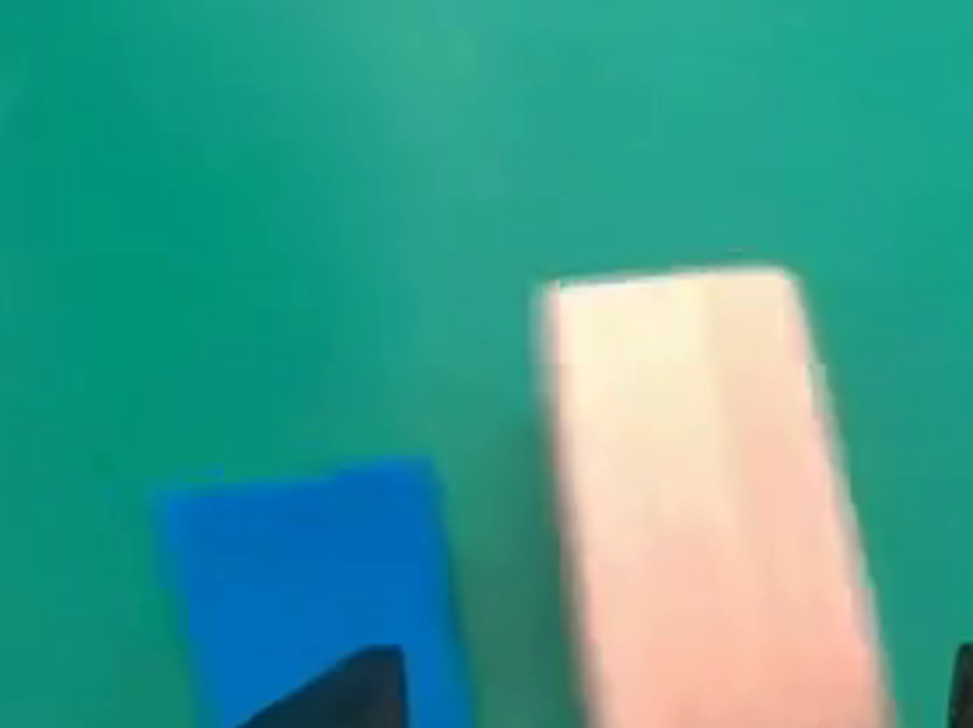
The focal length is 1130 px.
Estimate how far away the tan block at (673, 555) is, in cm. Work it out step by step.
Real span ≈ 2.9 cm
Edge pixels: (572, 570), (856, 529)
Apparent span = √((856 - 572)² + (570 - 529)²) = 287 px
Distance from the camera = focal length · real span / apparent span = 1130 · 2.9 / 287 = 11.4 cm
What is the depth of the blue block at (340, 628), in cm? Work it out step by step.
Real span ≈ 2.9 cm
Edge pixels: (190, 651), (453, 611)
Apparent span = √((453 - 190)² + (651 - 611)²) = 266 px
Distance from the camera = focal length · real span / apparent span = 1130 · 2.9 / 266 = 12.3 cm
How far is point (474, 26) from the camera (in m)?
0.177
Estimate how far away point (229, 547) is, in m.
0.120
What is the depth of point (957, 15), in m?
0.183
